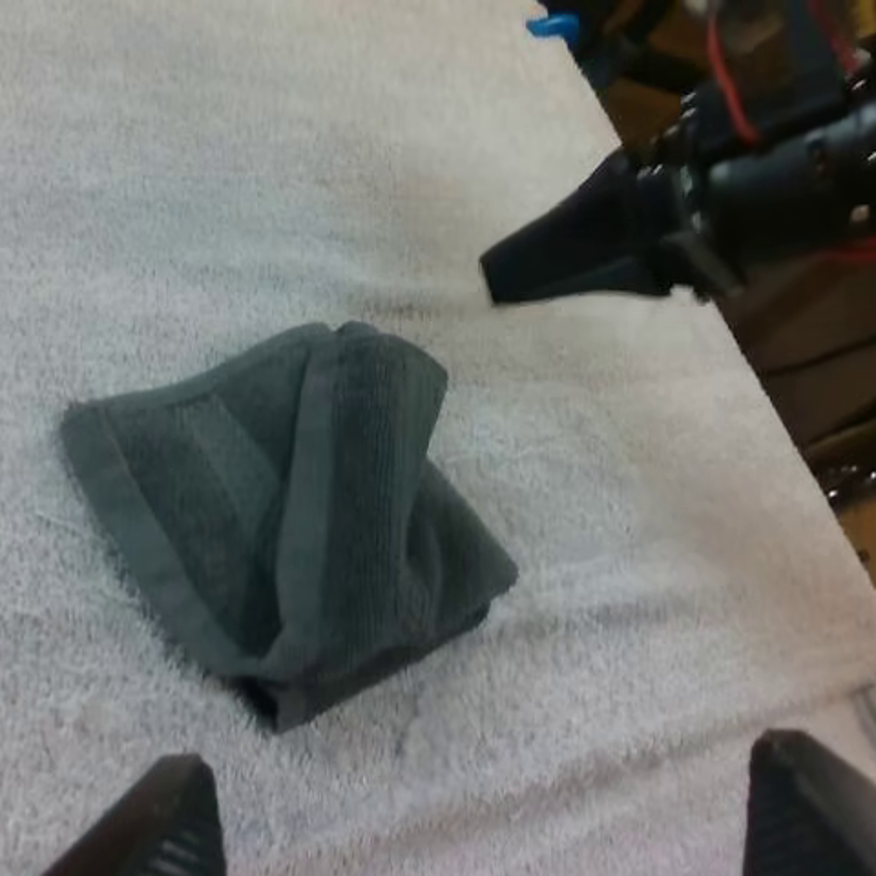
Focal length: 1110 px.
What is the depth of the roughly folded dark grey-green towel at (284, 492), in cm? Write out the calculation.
Real size ~ 12.1 cm
Opposite edges: (236, 356), (354, 692)
Size in the image = sqrt((354 - 236)**2 + (692 - 356)**2) = 356 px
Depth = focal length * real size / size in the image = 1110 * 12.1 / 356 = 37.7 cm
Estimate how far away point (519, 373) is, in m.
0.48
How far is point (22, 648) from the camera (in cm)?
30.3
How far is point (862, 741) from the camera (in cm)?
49.5
